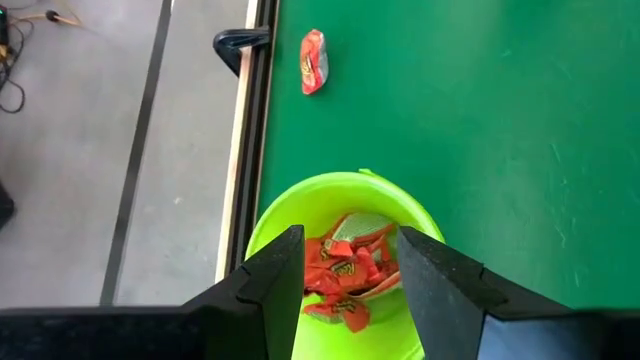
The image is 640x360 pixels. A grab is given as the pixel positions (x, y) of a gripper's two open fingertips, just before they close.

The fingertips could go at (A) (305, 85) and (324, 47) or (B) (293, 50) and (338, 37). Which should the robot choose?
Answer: B

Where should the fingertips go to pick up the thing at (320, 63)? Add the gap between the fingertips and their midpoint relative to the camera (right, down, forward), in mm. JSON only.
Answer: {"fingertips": [[294, 69], [336, 63]], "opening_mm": 53, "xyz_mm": [-9, -142, 393]}

